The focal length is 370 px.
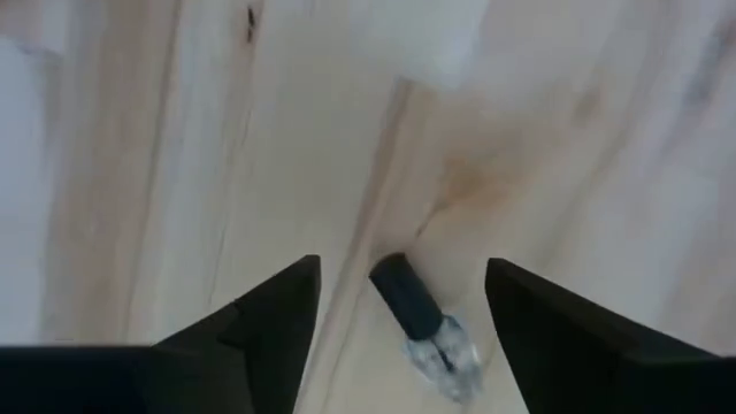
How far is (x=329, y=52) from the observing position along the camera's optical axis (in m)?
0.12

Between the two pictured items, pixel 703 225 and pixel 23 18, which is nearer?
pixel 23 18

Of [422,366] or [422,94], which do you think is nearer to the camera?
[422,94]

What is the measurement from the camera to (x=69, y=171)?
134 millimetres

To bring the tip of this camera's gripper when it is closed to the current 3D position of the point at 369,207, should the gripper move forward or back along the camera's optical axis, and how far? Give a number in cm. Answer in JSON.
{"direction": "forward", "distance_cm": 3.0}

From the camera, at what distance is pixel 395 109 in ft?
0.43

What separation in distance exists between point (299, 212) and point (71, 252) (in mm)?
90

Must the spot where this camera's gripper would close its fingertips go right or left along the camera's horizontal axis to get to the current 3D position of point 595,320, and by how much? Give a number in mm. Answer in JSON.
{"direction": "right", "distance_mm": 30}

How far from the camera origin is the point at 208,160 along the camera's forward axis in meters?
0.13

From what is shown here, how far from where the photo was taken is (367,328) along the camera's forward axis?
0.15 metres

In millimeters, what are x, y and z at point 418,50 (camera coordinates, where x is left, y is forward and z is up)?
(-17, 125, 53)

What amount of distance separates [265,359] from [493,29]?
0.12 m

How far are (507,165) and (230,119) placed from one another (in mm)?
100

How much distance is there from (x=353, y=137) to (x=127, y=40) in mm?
82

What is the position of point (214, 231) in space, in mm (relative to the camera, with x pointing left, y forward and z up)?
(58, 141, -9)

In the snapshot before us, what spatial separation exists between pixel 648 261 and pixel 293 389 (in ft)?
0.47

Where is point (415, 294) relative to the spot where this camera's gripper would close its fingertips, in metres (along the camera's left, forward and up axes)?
(-0.007, 0.031, -0.014)

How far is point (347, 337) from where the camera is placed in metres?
0.15

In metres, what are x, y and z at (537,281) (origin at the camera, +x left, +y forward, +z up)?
(-0.039, 0.085, -0.017)

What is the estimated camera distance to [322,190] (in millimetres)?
137

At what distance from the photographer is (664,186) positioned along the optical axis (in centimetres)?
13.8

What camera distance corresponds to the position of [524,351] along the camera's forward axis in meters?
0.08

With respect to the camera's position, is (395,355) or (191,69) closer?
(191,69)

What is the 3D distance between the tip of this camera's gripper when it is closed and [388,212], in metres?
0.04
